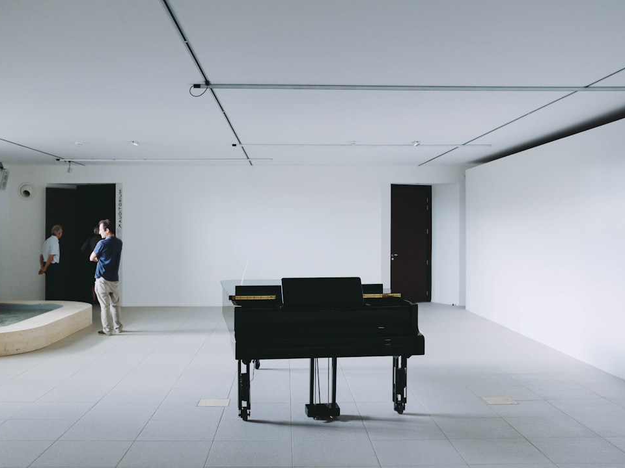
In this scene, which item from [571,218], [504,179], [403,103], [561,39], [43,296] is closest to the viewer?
[561,39]

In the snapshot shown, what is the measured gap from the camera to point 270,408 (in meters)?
4.22

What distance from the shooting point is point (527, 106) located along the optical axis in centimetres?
506

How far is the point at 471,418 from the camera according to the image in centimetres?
404

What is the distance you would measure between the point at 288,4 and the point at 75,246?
349 inches

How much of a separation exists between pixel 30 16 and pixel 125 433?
286 centimetres

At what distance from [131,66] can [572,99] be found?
13.1 feet

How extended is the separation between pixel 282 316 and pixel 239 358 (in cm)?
44

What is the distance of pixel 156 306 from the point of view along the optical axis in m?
9.48

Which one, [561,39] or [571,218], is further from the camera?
[571,218]

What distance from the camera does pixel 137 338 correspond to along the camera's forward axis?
6.78 m

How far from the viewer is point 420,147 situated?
7.44 meters

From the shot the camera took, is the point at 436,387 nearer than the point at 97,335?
Yes

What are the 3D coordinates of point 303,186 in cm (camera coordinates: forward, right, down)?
(956, -18, -90)

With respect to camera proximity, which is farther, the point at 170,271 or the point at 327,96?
the point at 170,271

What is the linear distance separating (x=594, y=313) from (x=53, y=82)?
5.91 metres

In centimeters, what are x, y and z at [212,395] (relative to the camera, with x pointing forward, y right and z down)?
(452, -91, 147)

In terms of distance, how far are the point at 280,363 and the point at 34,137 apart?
173 inches

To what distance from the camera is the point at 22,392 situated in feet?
14.7

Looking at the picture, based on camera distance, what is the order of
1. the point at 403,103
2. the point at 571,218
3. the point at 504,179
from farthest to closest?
the point at 504,179 → the point at 571,218 → the point at 403,103

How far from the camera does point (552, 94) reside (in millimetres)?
4609

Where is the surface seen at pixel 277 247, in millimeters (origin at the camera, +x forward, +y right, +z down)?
(9550, -668, 255)

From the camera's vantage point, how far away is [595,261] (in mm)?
5591
